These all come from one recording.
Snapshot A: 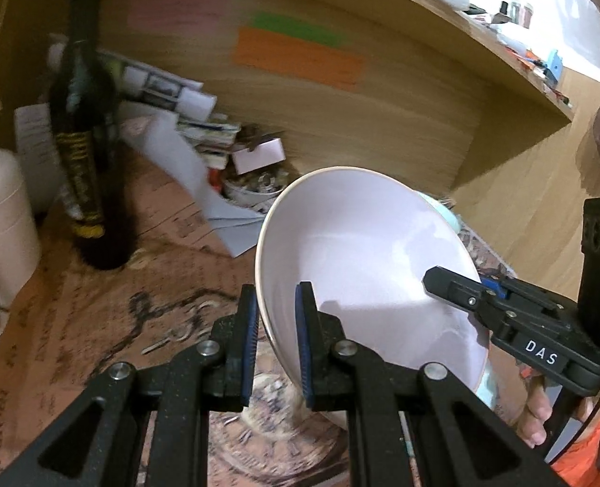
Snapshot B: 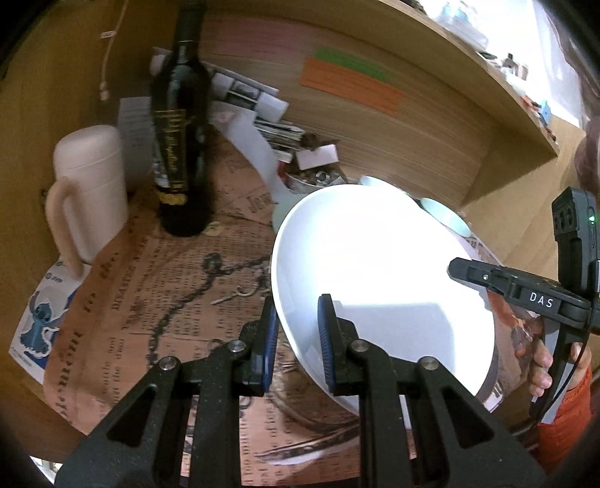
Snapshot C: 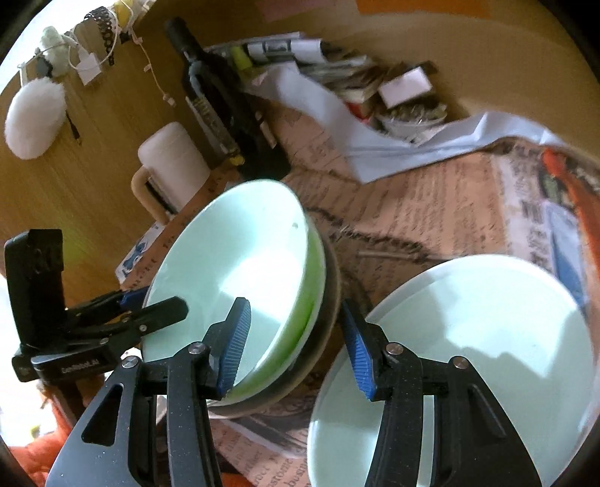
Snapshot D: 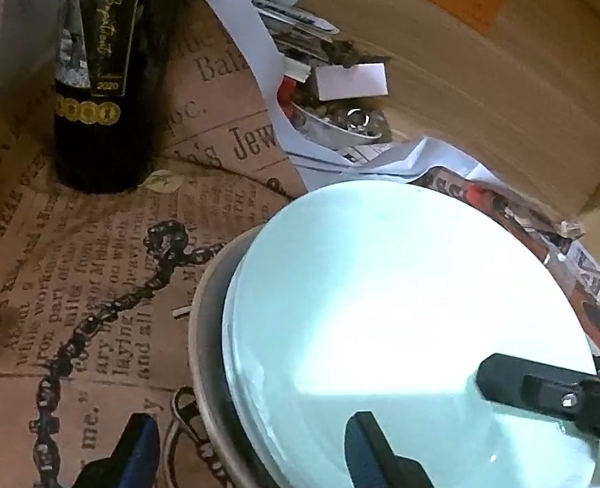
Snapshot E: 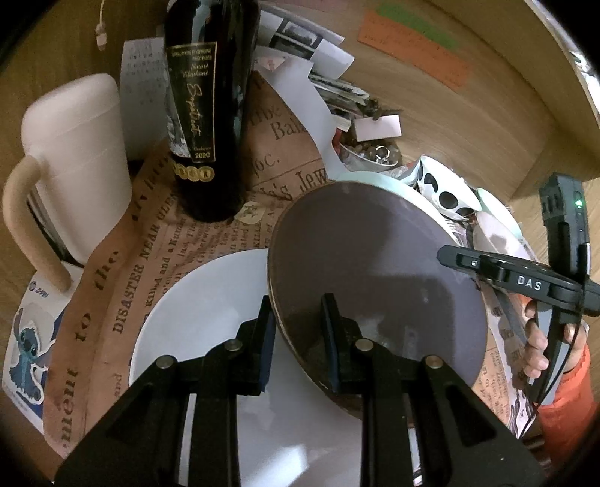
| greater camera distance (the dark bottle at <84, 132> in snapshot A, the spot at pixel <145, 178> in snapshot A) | The spot at pixel <145, 178> in snapshot A. |
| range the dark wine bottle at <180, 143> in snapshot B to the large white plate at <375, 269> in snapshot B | 22.2 cm. |
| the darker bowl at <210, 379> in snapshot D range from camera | 10.5 cm. |
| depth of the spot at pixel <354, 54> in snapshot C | 25.8 cm. |
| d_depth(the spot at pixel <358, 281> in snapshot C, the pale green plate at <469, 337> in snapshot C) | 6.9 cm. |
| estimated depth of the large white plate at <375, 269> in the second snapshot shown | 17.1 cm. |
